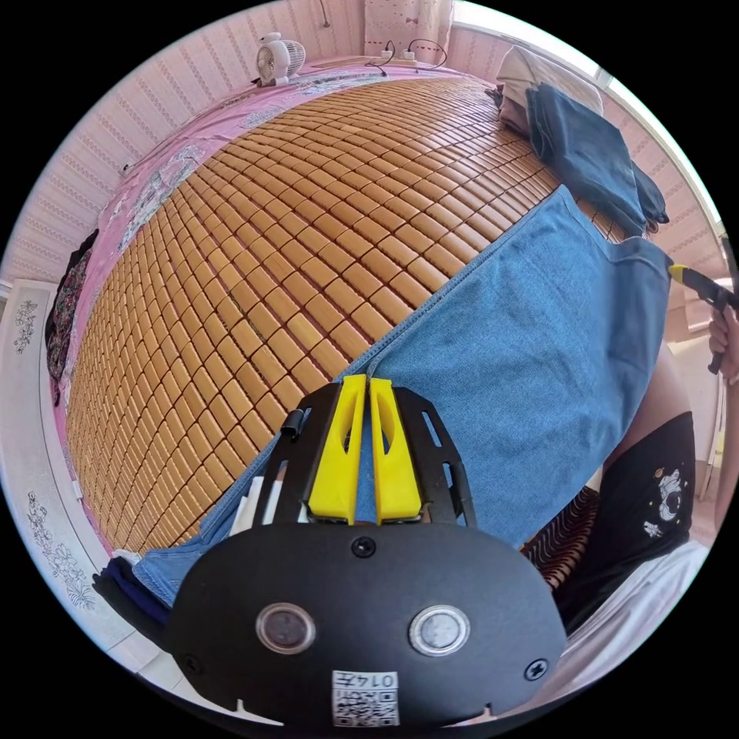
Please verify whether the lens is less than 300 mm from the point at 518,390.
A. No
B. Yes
B
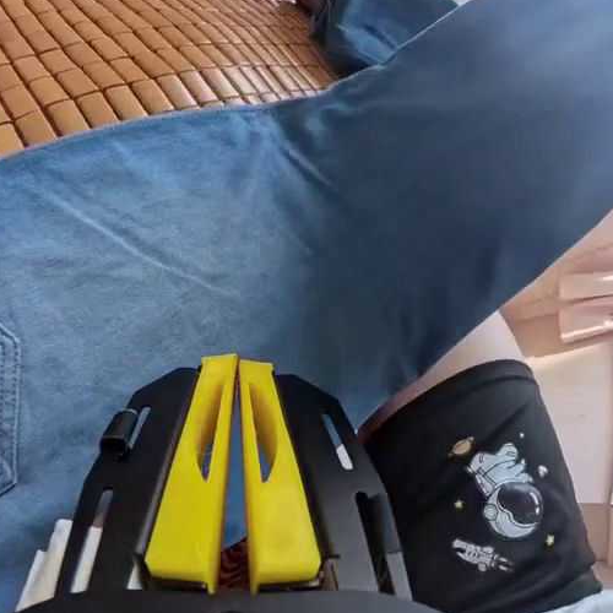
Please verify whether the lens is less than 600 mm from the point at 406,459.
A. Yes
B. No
A
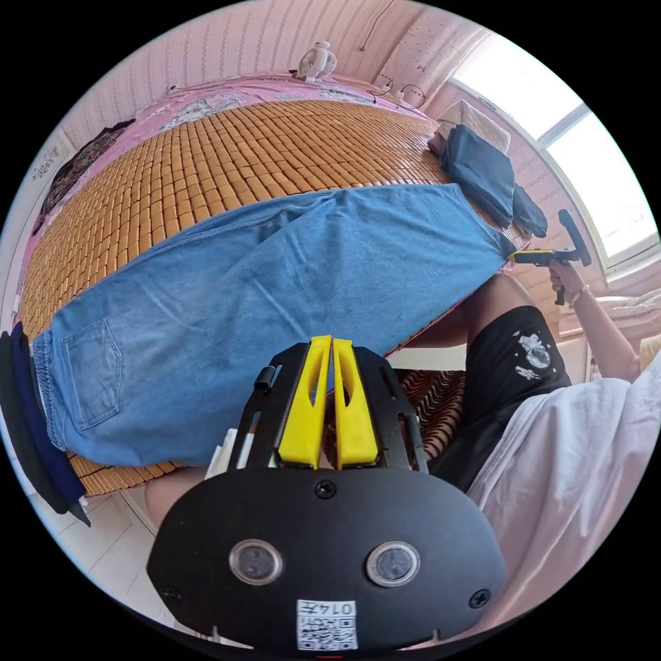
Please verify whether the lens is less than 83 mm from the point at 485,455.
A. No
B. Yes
A
